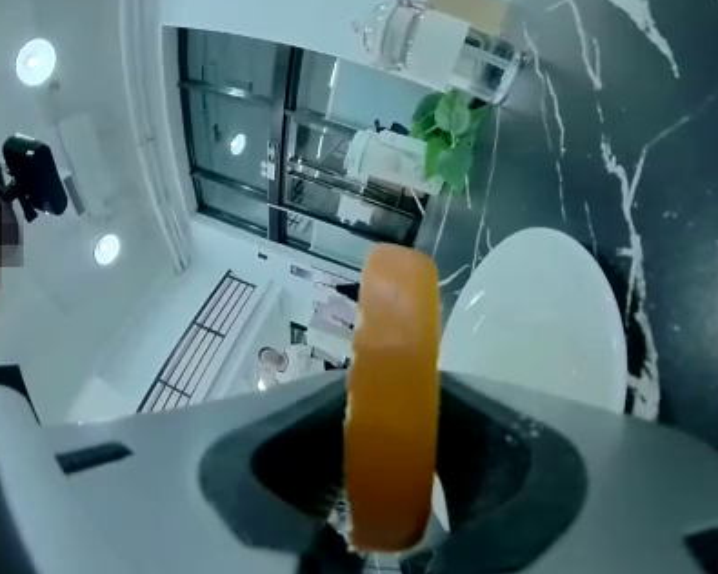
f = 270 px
Between the plate near (549, 322) and the surface at (608, 257), the one more in the foreground is the surface at (608, 257).
From the camera's viewpoint, the closer of the surface at (602, 400) and the surface at (366, 6) is the surface at (602, 400).
Comparing the surface at (248, 19) and the surface at (640, 155), the smaller distance from the camera belongs to the surface at (640, 155).
